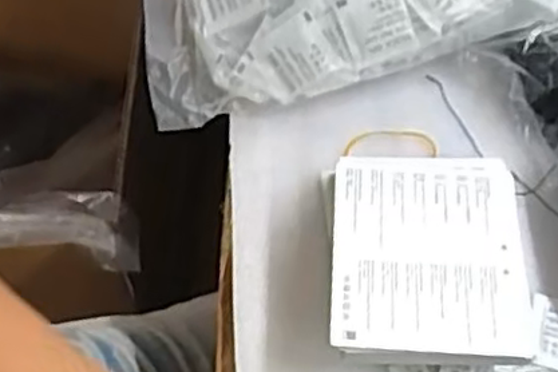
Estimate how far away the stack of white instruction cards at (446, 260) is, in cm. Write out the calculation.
Opposite edges: (331, 259), (528, 260)
True span: about 10.1 cm
Span in the image = sqrt((528 - 331)^2 + (260 - 259)^2) = 197 px
Focal length: about 830 px
Depth = focal length * true span / span in the image = 830 * 10.1 / 197 = 42.6 cm
